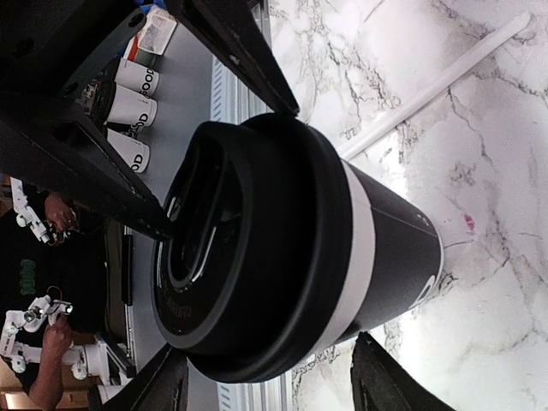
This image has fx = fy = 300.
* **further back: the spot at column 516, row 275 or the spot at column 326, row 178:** The spot at column 516, row 275
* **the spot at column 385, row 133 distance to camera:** 18.1cm
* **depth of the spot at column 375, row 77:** 19.0cm
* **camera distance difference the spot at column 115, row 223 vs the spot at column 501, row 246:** 67.8cm
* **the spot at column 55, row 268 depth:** 79.4cm
